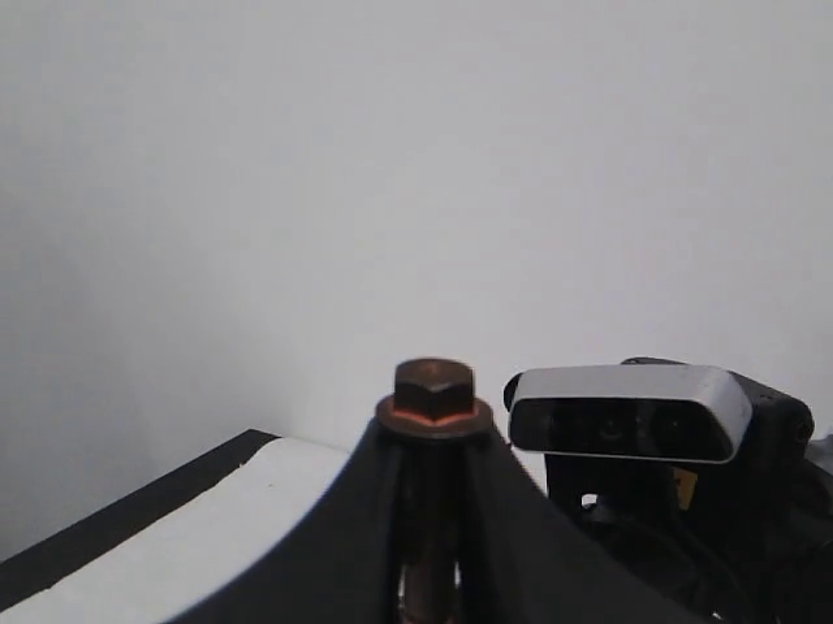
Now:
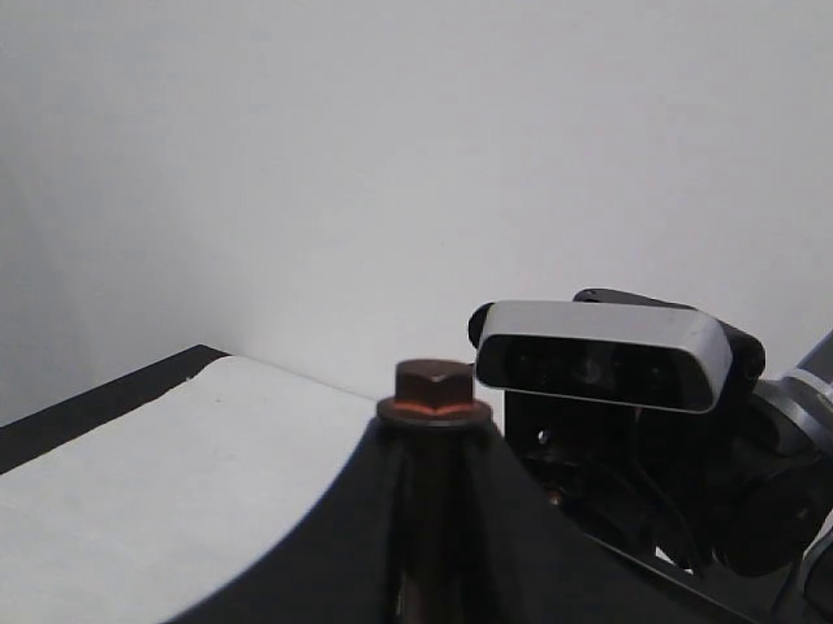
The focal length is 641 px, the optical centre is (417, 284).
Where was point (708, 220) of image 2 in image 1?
[736, 271]
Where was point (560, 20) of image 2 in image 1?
[567, 96]
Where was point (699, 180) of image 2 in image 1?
[722, 233]
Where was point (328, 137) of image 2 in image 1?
[359, 222]
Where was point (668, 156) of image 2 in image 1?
[688, 213]
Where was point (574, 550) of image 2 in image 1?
on the gripper
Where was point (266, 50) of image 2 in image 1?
[296, 148]
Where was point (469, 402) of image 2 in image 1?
on the gripper
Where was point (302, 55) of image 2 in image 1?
[330, 150]
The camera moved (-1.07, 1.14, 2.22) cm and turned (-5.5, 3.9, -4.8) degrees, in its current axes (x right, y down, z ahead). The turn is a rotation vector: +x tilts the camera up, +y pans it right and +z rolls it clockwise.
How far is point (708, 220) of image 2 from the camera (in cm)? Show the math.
In image 1: (736, 271)
Lens distortion: small
With the camera's turn undone = (736, 271) rotated by (5.5, -3.9, 4.8) degrees = (687, 235)
Shift in x = 687 − 708 = -21 px
Pixels from centre = 687 − 417 = 270 px
Depth = (focal length × move right − pixels from centre × move ahead) ÷ shift = (641 × (-1.07) − 270 × 2.22) ÷ (-21) = (-685.87 − 599.4) ÷ (-21) = -1285.27 ÷ (-21) = 61.2 cm
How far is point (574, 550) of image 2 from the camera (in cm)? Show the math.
In image 1: it moves with the camera, so can't triangulate
Depth by eye ≈ 7.5 cm
